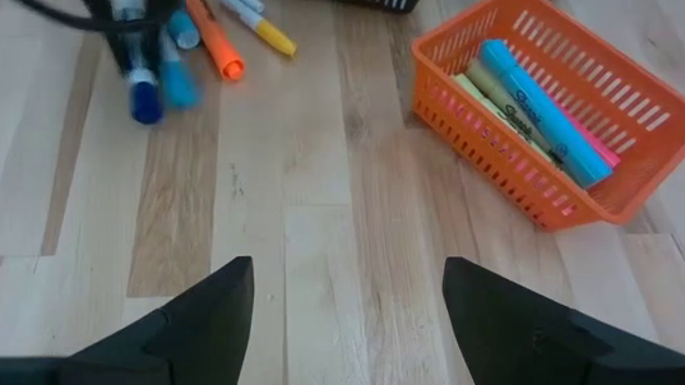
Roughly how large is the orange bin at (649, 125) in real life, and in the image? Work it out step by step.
Actual span ≈ 15.0 cm
Edge pixels: (451, 20), (650, 193)
Span in pixels = √((650 - 451)² + (193 - 20)²) = 264 px
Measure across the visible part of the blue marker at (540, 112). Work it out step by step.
Actual span ≈ 11.8 cm
Edge pixels: (483, 42), (598, 181)
Span in pixels = √((598 - 483)² + (181 - 42)²) = 180 px
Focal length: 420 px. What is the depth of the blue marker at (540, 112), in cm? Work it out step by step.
Distance from the camera = focal length · actual span / span in pixels = 420 · 11.8 / 180 = 27.5 cm
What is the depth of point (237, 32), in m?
0.323
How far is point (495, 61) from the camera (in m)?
0.284
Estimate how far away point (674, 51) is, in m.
0.350
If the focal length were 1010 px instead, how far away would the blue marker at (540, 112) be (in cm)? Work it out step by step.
Distance from the camera = focal length · actual span / span in pixels = 1010 · 11.8 / 180 = 66.2 cm
